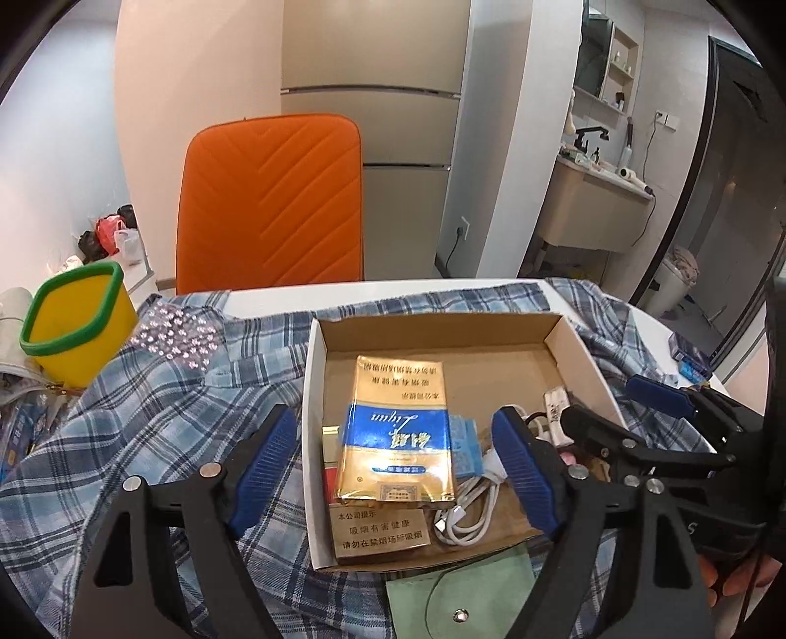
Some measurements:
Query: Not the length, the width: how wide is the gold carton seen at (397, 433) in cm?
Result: 5.3
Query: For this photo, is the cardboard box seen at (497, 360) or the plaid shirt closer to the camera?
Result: plaid shirt
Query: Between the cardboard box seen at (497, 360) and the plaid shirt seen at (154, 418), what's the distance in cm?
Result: 29.7
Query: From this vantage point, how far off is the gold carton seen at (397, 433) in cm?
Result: 14.4
